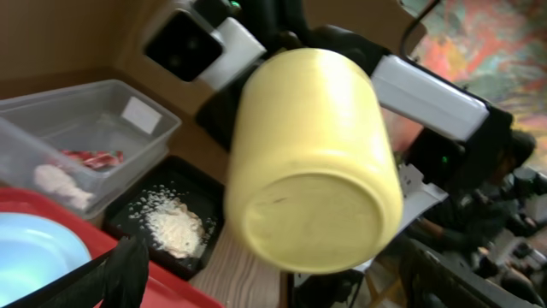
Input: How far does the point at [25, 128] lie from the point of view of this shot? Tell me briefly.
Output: 45.4 centimeters.
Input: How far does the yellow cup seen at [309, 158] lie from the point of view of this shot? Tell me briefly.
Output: 9.0 centimeters.
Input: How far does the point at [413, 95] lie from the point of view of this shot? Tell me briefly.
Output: 31.8 centimeters.
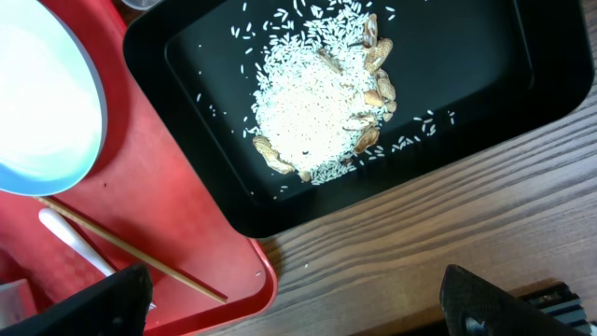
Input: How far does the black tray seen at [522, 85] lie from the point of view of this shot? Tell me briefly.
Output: 22.4 centimeters.
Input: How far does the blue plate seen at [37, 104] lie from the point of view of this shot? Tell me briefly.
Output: 26.6 centimeters.
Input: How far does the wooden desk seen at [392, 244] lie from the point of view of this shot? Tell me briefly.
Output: 28.4 centimeters.
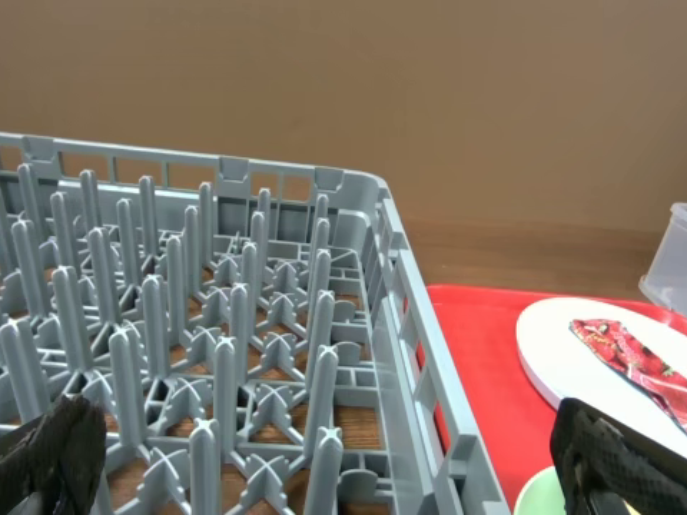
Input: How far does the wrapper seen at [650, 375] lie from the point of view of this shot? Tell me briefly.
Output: 38.2 centimeters.
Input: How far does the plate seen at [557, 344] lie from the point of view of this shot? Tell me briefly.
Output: 41.5 centimeters.
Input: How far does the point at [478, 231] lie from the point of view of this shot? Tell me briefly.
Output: 62.7 centimeters.
